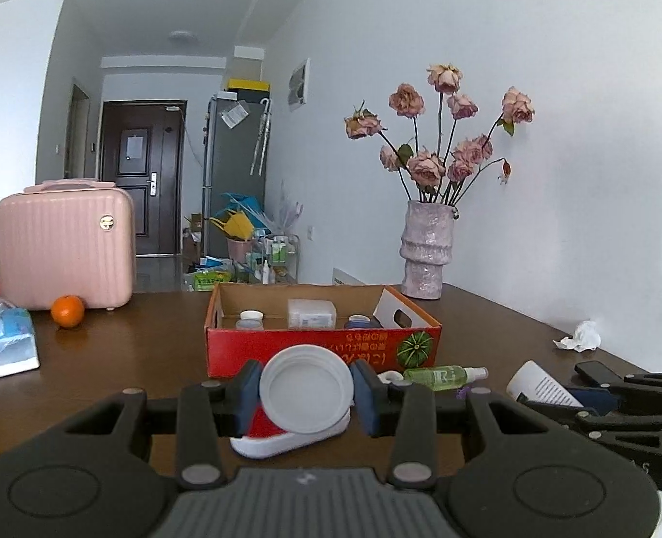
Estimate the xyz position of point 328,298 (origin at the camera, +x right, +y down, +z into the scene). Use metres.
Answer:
(-0.005, 0.055, 0.684)

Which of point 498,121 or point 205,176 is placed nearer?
point 498,121

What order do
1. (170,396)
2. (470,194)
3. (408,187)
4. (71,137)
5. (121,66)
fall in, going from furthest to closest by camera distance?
(121,66)
(71,137)
(408,187)
(470,194)
(170,396)

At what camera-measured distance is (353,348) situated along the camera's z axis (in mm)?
471

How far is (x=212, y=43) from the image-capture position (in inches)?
134.40

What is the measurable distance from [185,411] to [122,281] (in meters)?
0.629

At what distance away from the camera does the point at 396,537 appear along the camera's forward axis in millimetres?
42

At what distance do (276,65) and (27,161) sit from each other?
2.309m

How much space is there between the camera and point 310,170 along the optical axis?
87.09 inches

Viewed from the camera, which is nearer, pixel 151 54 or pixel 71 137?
pixel 71 137

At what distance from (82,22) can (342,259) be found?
11.090 ft

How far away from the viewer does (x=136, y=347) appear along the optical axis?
485 millimetres

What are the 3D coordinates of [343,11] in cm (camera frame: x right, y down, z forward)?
(9.7, -146.2, 167.8)

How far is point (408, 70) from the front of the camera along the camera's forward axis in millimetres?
1228

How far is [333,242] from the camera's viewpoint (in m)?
1.937

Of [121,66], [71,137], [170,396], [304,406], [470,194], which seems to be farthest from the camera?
[121,66]

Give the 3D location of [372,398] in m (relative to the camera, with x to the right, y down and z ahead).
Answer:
(0.013, 0.040, 0.105)

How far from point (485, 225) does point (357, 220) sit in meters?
0.809

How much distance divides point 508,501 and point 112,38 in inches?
178.12

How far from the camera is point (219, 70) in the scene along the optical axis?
4.087m

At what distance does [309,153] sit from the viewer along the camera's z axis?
223.0 centimetres

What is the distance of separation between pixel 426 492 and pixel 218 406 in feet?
0.209

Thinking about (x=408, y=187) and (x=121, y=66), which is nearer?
(x=408, y=187)
